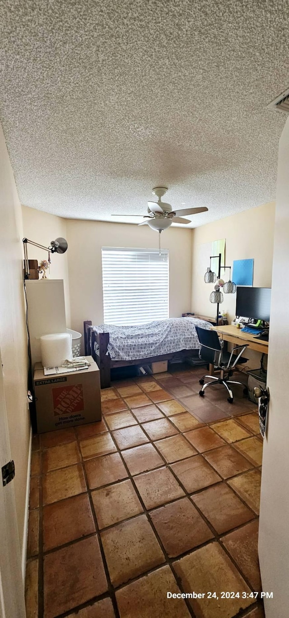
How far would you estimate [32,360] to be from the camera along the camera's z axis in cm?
263

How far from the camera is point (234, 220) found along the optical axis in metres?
3.79

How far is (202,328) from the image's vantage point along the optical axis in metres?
2.96

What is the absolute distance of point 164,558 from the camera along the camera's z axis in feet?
4.08

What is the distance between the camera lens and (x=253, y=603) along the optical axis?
3.55 ft

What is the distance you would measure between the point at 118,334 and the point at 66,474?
6.60 feet

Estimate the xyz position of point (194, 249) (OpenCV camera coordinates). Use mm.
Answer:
(1014, -1211, 4867)

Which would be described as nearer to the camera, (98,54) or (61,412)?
(98,54)

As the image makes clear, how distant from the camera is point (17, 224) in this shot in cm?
228

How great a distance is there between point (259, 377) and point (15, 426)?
2.57 metres

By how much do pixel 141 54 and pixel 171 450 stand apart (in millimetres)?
2516

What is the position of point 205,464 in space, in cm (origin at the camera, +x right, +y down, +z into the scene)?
(48, 122, 189)

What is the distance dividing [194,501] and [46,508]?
3.14 feet

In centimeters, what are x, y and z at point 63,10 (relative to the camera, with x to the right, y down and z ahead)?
(-28, -104, 83)

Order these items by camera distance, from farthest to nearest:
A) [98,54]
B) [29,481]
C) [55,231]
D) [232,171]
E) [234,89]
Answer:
[55,231] → [232,171] → [29,481] → [234,89] → [98,54]

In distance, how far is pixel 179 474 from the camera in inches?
70.3

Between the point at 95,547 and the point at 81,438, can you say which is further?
the point at 81,438

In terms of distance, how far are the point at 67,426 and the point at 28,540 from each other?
1054 mm

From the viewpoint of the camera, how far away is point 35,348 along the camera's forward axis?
2621mm

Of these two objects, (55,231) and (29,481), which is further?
(55,231)

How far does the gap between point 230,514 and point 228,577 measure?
34 centimetres

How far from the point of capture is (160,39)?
3.08ft

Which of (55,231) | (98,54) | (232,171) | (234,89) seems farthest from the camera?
(55,231)
